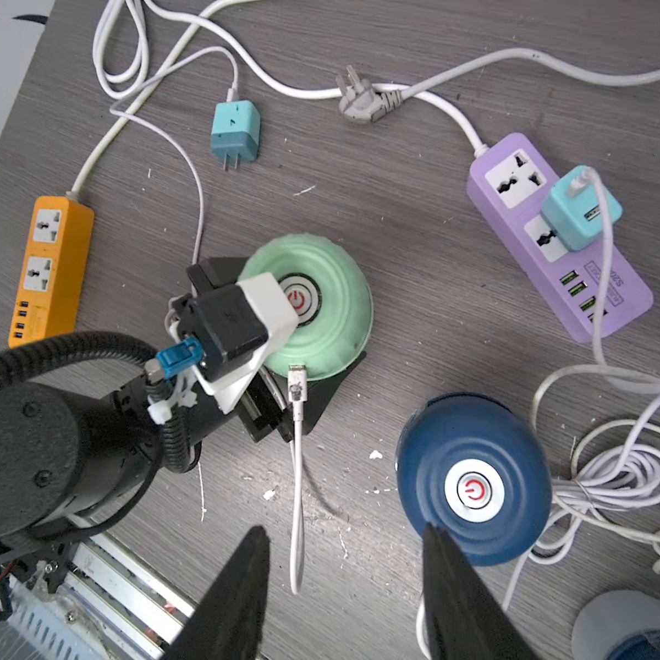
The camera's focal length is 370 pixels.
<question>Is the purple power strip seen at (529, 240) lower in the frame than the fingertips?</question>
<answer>no</answer>
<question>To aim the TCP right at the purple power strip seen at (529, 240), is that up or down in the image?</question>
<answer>up</answer>
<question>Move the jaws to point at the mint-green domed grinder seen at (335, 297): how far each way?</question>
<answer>1.2 cm left, then 0.9 cm up</answer>
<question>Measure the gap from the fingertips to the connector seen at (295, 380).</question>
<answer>12.9 cm</answer>
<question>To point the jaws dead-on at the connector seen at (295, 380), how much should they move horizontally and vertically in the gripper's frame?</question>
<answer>3.5 cm left, then 3.2 cm down</answer>
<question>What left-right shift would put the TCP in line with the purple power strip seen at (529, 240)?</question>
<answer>13.0 cm right</answer>
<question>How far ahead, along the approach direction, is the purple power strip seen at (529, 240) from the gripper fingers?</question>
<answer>21.5 cm</answer>
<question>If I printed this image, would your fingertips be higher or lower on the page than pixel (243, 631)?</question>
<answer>higher</answer>
